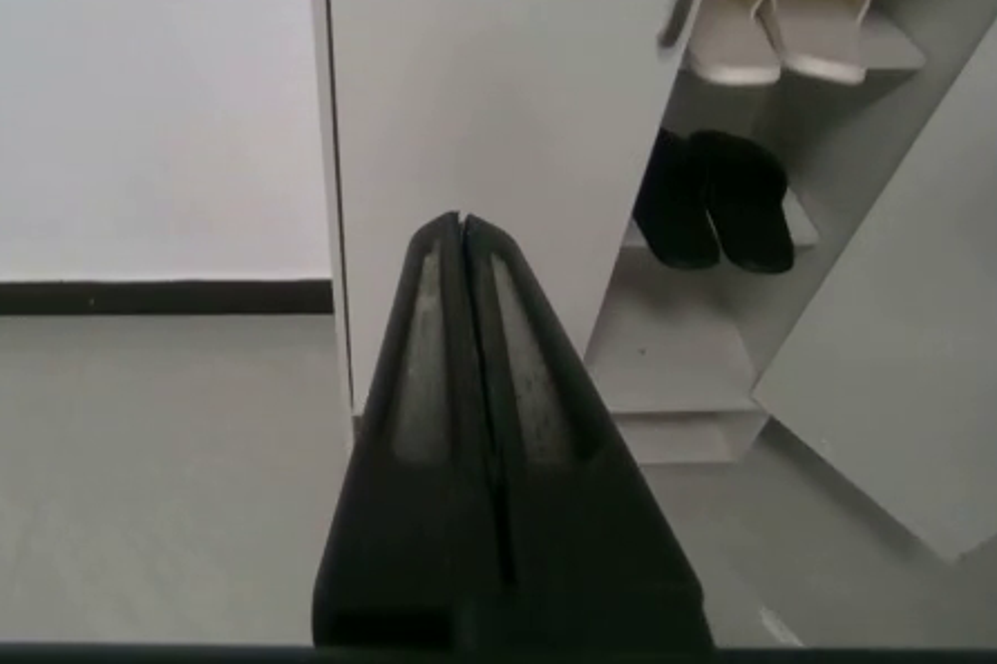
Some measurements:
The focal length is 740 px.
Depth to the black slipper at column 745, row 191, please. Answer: Roughly 28.1in
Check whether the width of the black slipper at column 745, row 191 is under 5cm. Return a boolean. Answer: False
